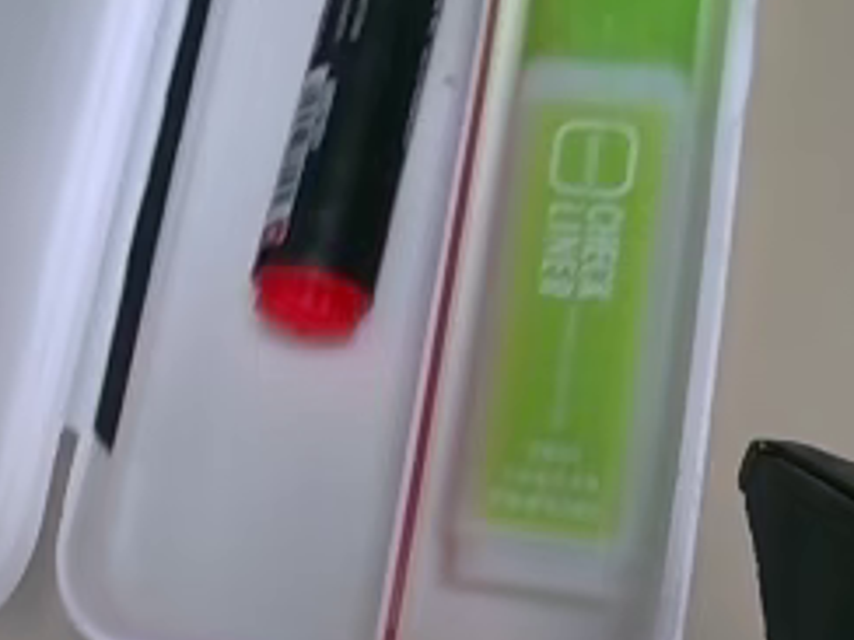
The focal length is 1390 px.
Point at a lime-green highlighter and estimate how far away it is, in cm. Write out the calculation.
Position in the image: (600, 159)
Edge pixels: (501, 207), (685, 232)
Size in pixels = √((685 - 501)² + (232 - 207)²) = 186 px
Actual size ≈ 2.6 cm
Depth = focal length × actual size / size in pixels = 1390 × 2.6 / 186 = 19.4 cm
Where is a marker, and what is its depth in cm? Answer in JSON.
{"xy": [327, 215], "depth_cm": 20.3}
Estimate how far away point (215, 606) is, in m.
0.200
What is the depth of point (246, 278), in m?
0.214
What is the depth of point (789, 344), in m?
0.199
